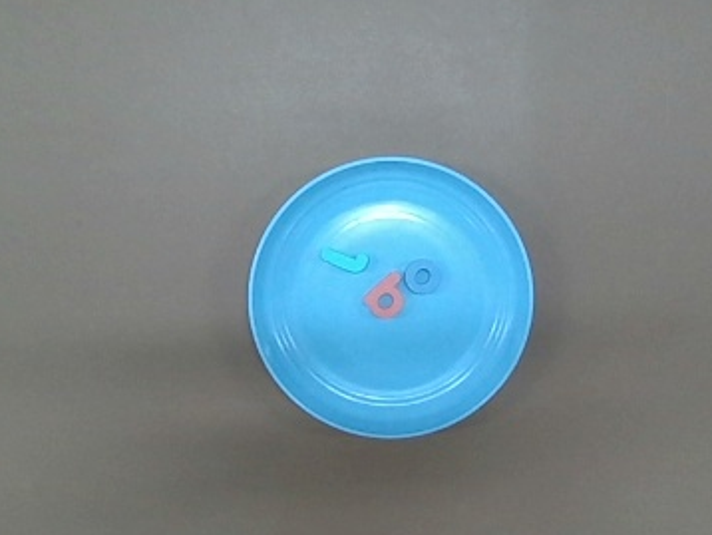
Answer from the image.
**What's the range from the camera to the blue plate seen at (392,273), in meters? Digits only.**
0.549

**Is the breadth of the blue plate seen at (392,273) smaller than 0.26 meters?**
yes

